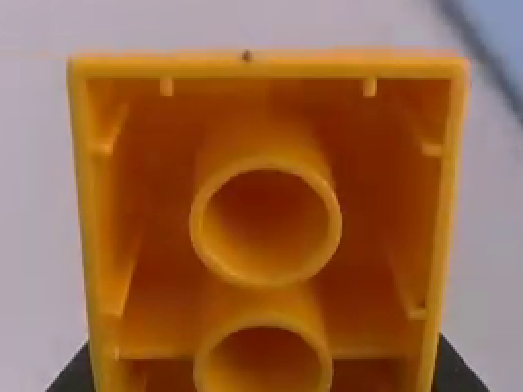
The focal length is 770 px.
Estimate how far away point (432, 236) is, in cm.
6.8
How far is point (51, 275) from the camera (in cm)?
30.0
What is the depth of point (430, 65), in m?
0.063
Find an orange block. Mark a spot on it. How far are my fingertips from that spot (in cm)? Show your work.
Where the fingertips would meet: at (258, 371), depth ≈ 9.5 cm
Orange block: at (266, 196), depth ≈ 7.2 cm
Ahead = object depth − fingertip depth = 7.2 − 9.5 = -2.3 cm
Right of the fingertips ≈ 0.1 cm
Down from the fingertips ≈ -2.5 cm
Total distance = √(ahead² + right² + down²) = √((-2.3)² + 0.1² + (-2.5)²) = 3.4 cm
